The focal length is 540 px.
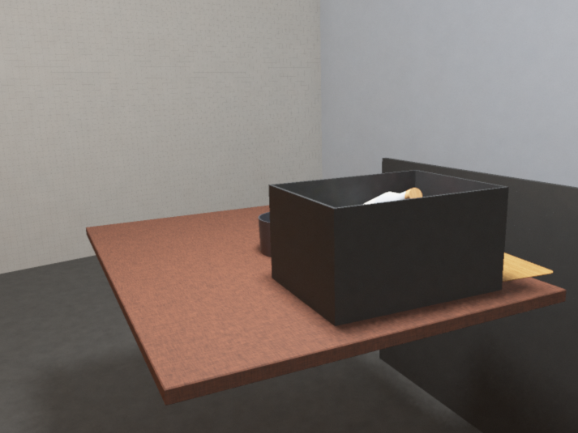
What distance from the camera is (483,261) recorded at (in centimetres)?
110.8

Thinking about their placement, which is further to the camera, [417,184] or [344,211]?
[417,184]

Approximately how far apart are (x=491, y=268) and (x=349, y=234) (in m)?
0.356

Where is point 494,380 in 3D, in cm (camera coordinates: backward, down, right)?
(-185.4, 56.1, 70.2)

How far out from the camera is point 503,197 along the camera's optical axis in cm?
109.7

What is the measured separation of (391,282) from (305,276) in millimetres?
172

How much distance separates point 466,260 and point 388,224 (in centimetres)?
21.0

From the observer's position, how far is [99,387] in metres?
2.296

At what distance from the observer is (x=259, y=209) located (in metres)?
2.020

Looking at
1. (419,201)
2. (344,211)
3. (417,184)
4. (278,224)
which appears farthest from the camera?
(417,184)

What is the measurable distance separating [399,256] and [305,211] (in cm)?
19.7

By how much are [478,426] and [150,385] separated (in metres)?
1.322

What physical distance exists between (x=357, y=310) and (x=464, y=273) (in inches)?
9.96

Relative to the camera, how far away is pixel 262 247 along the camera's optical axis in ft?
4.714

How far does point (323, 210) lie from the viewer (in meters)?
0.974

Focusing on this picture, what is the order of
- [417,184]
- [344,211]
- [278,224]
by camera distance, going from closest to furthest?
1. [344,211]
2. [278,224]
3. [417,184]

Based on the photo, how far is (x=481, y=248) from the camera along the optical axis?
1099 millimetres

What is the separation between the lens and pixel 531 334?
66.55 inches

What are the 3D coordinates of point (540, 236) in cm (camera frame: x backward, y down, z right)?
(-161.8, 6.0, 74.5)

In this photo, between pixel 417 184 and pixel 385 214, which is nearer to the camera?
pixel 385 214

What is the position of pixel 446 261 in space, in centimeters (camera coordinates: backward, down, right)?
(-106.7, 8.9, 30.9)

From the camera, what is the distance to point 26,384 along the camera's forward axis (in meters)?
2.335
